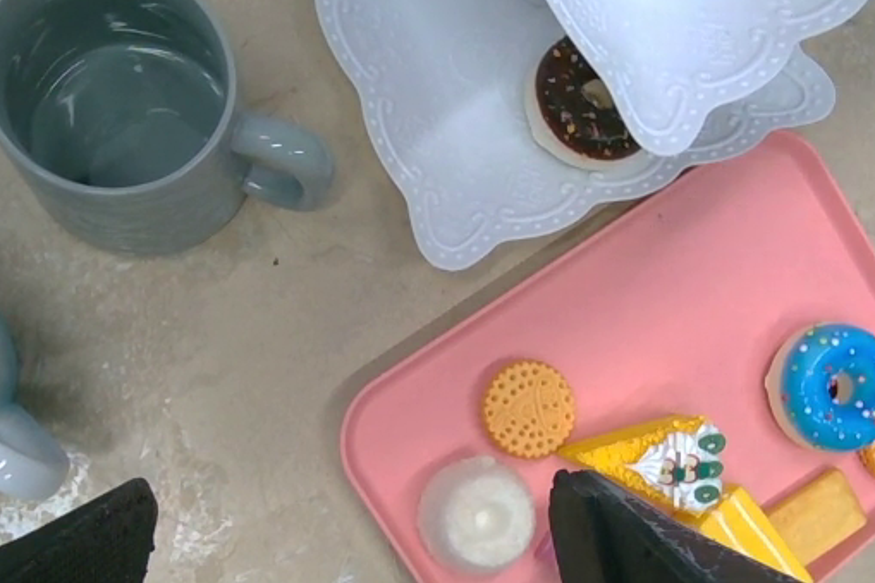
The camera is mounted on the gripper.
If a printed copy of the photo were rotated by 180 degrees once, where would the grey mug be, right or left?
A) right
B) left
A
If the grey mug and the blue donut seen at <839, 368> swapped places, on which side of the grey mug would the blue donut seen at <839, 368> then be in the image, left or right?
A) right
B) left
B
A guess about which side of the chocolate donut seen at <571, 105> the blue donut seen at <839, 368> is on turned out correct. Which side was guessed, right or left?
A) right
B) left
A
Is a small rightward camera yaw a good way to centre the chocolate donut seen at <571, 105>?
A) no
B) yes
B
